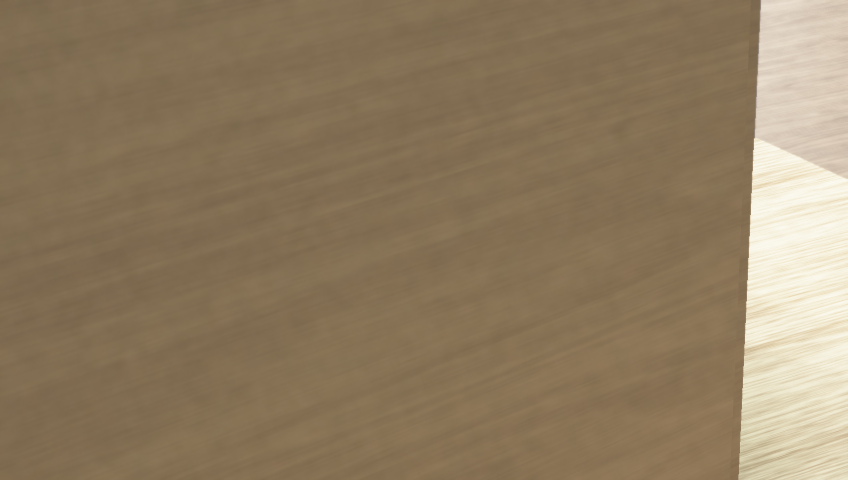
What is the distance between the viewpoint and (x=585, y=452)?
0.419 meters

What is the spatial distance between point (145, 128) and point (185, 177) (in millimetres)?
14

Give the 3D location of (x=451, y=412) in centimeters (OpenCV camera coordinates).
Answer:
(0.7, 4.1, 38.4)

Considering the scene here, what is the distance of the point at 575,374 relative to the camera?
0.408 metres

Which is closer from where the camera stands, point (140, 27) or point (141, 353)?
point (140, 27)

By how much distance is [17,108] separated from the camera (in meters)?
0.293

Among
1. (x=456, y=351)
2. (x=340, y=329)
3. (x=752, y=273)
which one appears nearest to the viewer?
(x=340, y=329)

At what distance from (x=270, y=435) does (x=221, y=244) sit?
0.048m

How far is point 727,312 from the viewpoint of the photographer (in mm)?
438

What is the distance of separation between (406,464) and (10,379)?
0.107 metres

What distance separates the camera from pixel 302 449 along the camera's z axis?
359 mm

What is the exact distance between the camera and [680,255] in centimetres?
41.9

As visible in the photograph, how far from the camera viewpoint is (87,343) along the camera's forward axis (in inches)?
12.47

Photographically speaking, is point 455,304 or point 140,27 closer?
point 140,27

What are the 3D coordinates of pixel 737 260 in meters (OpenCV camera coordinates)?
(0.084, 0.005, 0.435)

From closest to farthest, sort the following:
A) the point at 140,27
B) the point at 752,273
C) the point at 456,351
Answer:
the point at 140,27 → the point at 456,351 → the point at 752,273

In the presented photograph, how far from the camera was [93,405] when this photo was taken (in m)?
0.322

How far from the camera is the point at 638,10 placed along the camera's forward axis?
1.259ft

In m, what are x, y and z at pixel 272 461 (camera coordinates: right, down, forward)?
(-0.033, 0.048, 0.355)

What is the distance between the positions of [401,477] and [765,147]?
0.540 m

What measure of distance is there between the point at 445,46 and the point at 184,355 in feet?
0.284

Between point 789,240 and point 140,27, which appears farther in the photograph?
point 789,240
